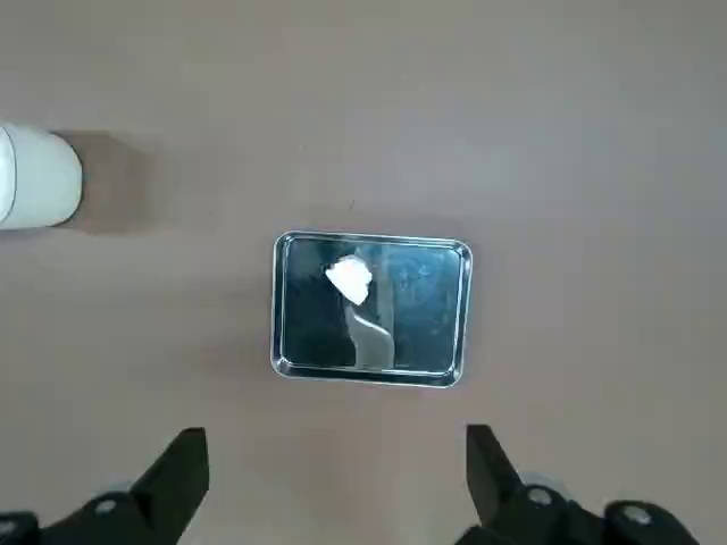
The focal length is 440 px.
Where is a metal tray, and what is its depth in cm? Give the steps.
Pixel: (402, 337)
Opposite edges: (273, 301), (466, 314)
Apparent size = √((466 - 273)² + (314 - 301)²) = 193 px
Physical size ≈ 26.6 cm
Depth = focal length × physical size / apparent size = 440 × 26.6 / 193 = 60.6 cm
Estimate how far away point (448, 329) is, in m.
0.60
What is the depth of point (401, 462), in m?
0.64
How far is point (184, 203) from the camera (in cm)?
60.2
